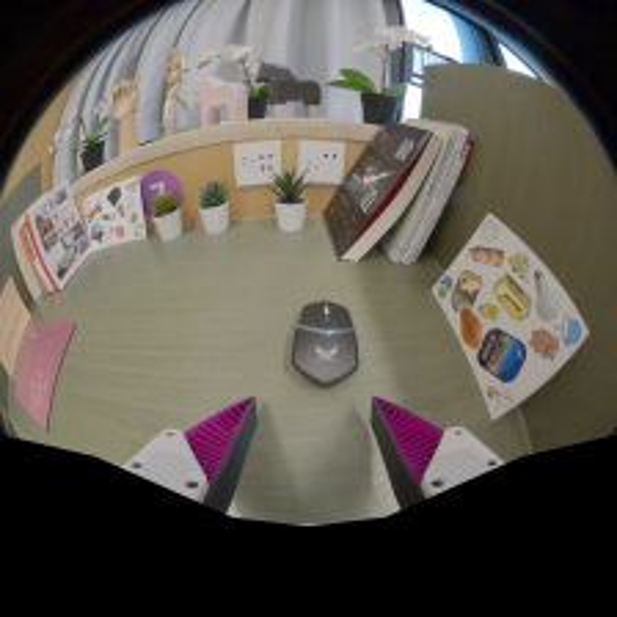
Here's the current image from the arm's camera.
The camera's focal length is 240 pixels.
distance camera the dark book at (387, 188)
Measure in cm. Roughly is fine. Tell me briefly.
Along the camera's viewing axis, the dark book at (387, 188) is 30 cm out.
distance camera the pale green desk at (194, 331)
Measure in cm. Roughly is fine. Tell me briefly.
Along the camera's viewing axis, the pale green desk at (194, 331) is 26 cm out.
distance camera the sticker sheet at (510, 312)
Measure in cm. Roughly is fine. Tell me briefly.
Along the camera's viewing axis, the sticker sheet at (510, 312) is 20 cm out.
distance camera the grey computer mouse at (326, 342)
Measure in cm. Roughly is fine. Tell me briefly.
Along the camera's viewing axis, the grey computer mouse at (326, 342) is 22 cm out.
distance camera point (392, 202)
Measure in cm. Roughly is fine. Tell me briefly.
Along the camera's viewing axis, point (392, 202) is 29 cm out.
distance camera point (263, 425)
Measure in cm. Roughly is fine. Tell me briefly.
Along the camera's viewing axis, point (263, 425) is 19 cm out.
